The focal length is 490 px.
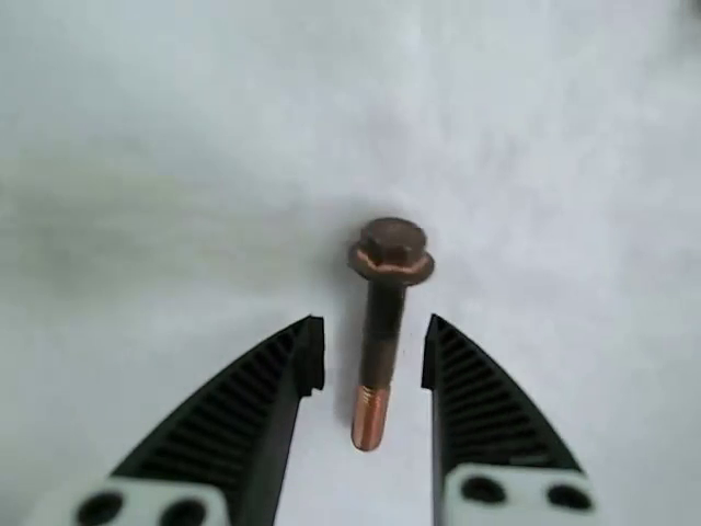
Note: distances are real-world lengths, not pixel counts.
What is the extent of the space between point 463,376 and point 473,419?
0.045 feet

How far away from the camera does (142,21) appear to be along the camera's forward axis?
10.7 centimetres

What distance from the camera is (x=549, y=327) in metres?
0.142

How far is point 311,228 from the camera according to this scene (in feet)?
0.421

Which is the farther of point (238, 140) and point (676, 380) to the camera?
point (676, 380)

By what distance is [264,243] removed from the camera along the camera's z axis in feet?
0.428

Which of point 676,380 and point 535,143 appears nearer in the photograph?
point 535,143

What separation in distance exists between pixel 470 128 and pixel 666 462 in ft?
0.443

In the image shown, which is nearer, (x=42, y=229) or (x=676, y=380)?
(x=42, y=229)

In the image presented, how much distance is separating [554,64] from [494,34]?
0.051ft

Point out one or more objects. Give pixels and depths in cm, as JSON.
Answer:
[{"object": "tabletop", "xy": [164, 132], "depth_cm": 11.7}, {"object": "copper bolt", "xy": [383, 290], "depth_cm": 12.4}]

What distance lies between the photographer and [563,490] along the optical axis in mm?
74

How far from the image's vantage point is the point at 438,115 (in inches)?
4.56

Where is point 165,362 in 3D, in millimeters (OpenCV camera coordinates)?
(-55, 30, 148)

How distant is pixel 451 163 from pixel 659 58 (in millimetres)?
50

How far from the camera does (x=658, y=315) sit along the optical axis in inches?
5.52

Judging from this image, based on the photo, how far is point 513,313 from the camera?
140mm

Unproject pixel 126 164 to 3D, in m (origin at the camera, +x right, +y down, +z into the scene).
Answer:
(-0.055, -0.023, 0.121)
